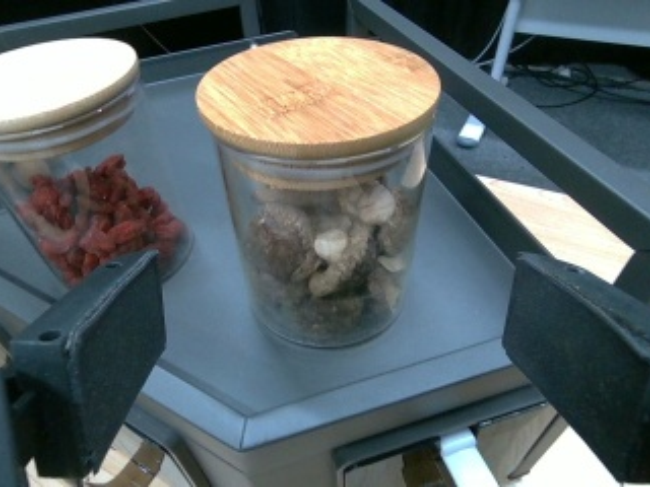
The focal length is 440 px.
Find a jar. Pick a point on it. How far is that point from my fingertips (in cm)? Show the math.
Where the fingertips would meet: at (330, 277), depth ≈ 11.2 cm
Jar: at (319, 104), depth ≈ 11.2 cm
Forward = object depth − fingertip depth = 11.2 − 11.2 = 0.0 cm
Right of the fingertips ≈ -0.3 cm
Down from the fingertips ≈ -4.4 cm
Total distance = √(forward² + right² + down²) = √(0.0² + (-0.3)² + (-4.4)²) = 4.4 cm
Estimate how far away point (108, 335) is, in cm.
7.4
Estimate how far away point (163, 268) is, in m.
0.189
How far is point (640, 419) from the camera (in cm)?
6.3
